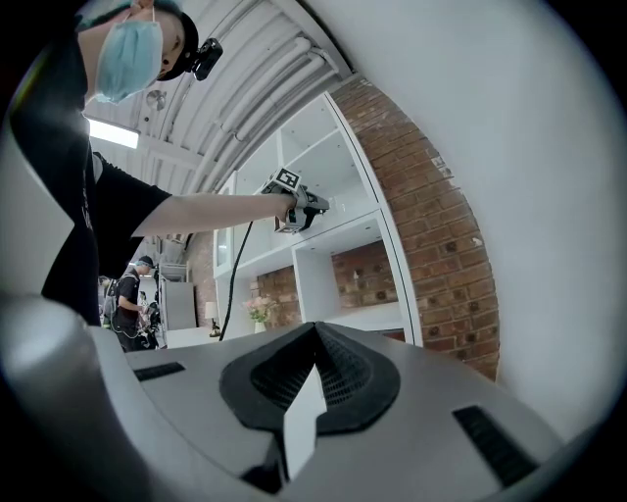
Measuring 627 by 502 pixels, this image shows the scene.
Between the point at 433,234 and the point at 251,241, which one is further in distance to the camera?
the point at 251,241

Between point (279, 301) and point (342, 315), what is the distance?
1.860ft

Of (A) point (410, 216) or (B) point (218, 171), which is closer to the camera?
(A) point (410, 216)

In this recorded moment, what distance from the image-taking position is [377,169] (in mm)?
637

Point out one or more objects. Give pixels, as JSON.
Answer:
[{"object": "person", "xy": [128, 307]}]

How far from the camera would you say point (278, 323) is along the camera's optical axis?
914mm

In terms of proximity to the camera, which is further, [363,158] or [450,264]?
[450,264]

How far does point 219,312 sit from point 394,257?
0.993 m

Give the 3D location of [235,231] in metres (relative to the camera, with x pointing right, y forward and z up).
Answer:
(-0.439, 0.755, 0.098)

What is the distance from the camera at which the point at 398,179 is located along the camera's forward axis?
57.8 cm

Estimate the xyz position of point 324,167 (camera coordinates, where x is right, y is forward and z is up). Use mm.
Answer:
(40, 572, 346)

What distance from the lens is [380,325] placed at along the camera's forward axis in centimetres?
29.0

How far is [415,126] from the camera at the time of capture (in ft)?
1.738

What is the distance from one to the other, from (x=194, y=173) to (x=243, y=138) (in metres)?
1.178

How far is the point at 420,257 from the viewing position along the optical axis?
0.504 m

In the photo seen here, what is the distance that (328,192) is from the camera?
70.7cm

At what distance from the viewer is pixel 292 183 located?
0.348m

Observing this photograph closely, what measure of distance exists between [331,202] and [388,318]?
1.815ft
